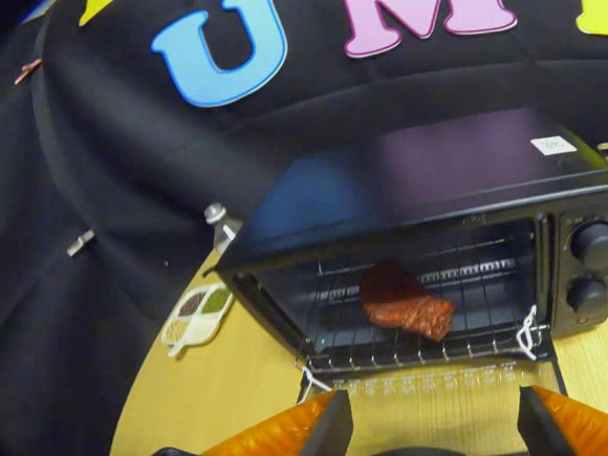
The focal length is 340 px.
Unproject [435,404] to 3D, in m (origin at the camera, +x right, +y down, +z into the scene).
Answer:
(0.107, 0.184, 0.256)

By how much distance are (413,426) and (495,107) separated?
674 millimetres

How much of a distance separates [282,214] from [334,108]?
19.10 inches

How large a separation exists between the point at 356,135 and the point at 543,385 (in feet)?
2.12

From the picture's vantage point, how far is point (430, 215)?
0.664ft

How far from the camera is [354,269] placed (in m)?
0.41

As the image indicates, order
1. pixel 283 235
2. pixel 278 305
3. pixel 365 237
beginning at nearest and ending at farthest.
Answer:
pixel 365 237
pixel 283 235
pixel 278 305

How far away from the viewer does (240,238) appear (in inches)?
11.91

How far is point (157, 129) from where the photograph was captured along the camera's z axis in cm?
79.1

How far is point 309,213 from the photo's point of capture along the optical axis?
0.930ft

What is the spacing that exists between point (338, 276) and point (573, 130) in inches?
24.99

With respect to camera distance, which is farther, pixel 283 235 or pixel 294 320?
pixel 294 320

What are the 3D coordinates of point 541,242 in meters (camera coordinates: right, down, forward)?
(0.154, 0.009, 0.187)

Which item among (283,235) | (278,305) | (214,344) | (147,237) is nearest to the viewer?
(283,235)

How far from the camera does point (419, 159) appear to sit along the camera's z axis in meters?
0.29

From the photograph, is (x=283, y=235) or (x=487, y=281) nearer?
(x=283, y=235)

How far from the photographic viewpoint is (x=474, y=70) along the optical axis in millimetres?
565

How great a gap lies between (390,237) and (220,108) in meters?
0.69

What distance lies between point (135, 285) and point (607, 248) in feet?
3.43

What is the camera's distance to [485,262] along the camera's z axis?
33.6 cm

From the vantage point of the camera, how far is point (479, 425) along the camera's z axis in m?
0.21

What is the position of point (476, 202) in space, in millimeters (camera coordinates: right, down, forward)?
(105, -20, 193)
